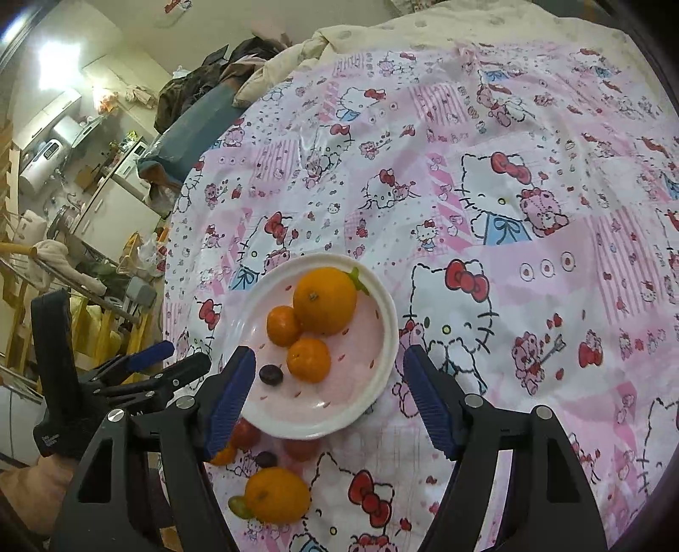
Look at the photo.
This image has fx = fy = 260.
Prompt: How much more depth does the point at [186, 184] have than the plate at [382, 322]?
(A) 5 cm (B) 21 cm (C) 11 cm (D) 43 cm
Response: B

Prompt: Quick check: how far is the plate at [382, 322] from the point at [186, 184]?
(A) 46 cm (B) 66 cm
Response: A

Prompt: I'd like the distance from the camera to the point at [156, 169].
(A) 70 cm (B) 41 cm (C) 24 cm
Response: B

Prompt: Depth to the loose orange at [277, 494], please.
(A) 7 cm (B) 11 cm (C) 5 cm (D) 17 cm
Response: D

Prompt: Check which of the point at [286, 496] and the point at [480, 152] is farther from the camera.
(A) the point at [480, 152] (B) the point at [286, 496]
Response: A

